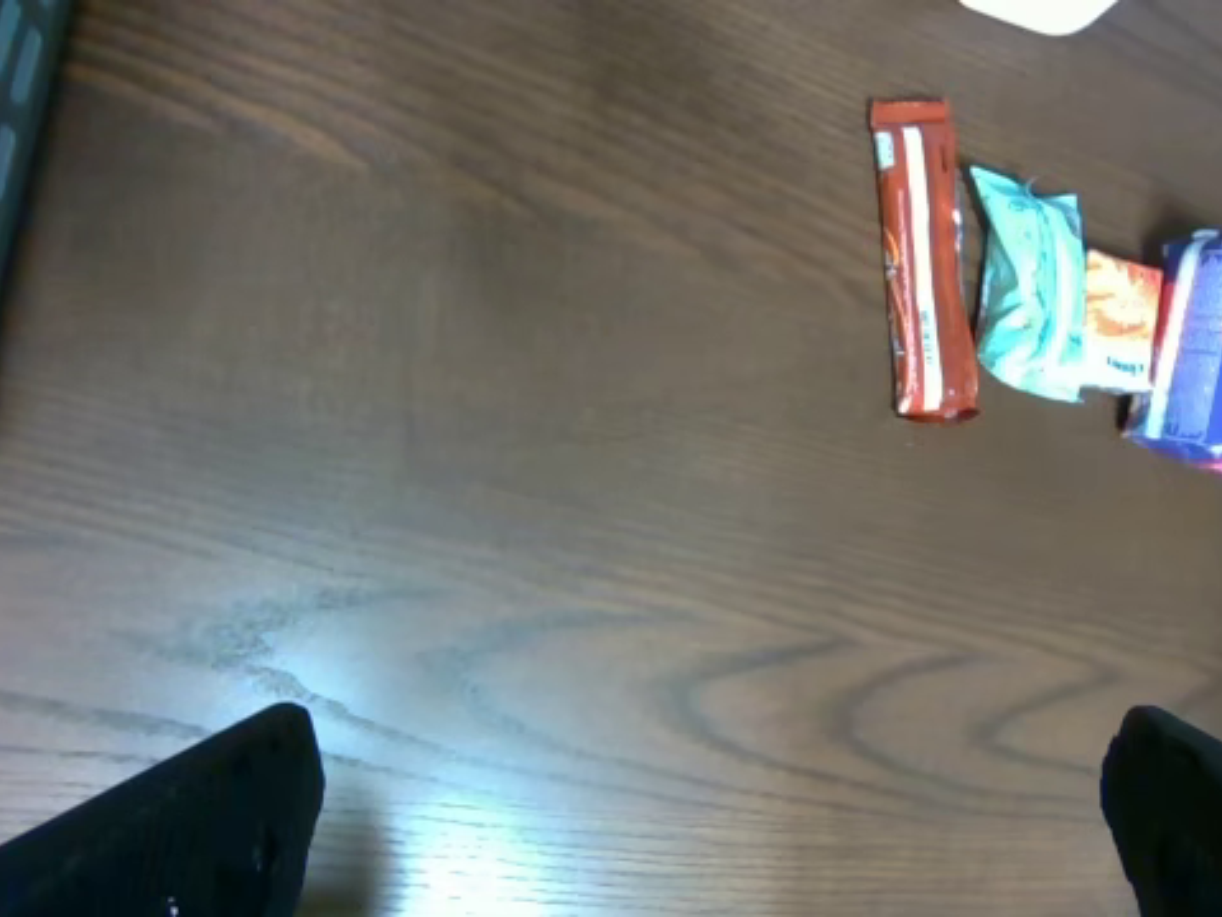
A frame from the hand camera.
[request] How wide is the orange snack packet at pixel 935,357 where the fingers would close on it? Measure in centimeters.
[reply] Maybe 4.0 cm.
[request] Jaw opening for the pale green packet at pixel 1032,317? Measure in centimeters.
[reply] That'd be about 5.7 cm.
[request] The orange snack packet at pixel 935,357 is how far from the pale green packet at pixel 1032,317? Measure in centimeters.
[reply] Around 6.0 cm.
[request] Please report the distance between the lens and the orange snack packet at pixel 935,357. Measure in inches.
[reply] It's about 17.6 in away.
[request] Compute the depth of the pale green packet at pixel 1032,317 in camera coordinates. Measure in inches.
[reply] Maybe 17.8 in.
